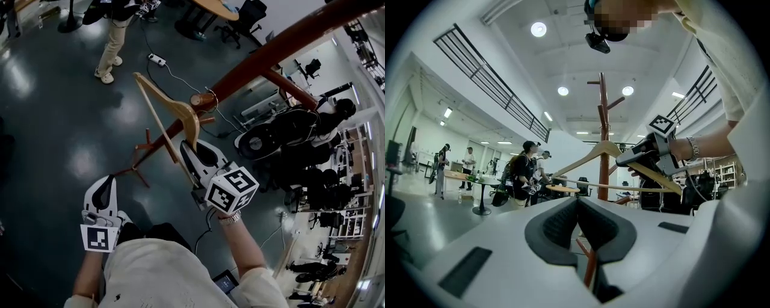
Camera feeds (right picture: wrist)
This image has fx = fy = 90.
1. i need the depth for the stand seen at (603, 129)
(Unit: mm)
Estimated at 368mm.
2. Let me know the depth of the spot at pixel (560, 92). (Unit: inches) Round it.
The camera is 177in from the spot at pixel (560, 92).
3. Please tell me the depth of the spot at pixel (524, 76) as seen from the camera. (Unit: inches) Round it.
Roughly 116in.
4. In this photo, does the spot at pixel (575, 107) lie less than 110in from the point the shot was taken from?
no
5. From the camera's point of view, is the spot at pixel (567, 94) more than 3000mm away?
yes
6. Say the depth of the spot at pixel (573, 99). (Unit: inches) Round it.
Depth: 198in.
